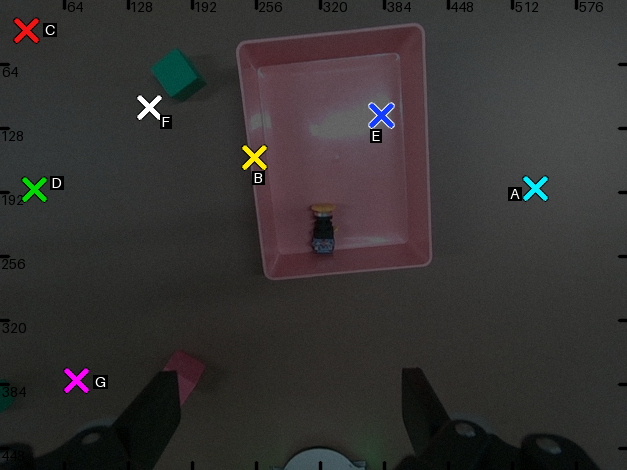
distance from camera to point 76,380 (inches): 28
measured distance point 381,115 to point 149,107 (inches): 14
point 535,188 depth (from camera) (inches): 24
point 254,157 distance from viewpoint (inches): 21
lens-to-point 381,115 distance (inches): 23
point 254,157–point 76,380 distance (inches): 22
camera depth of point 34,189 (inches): 24
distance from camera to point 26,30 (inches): 22
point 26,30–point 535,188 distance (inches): 32
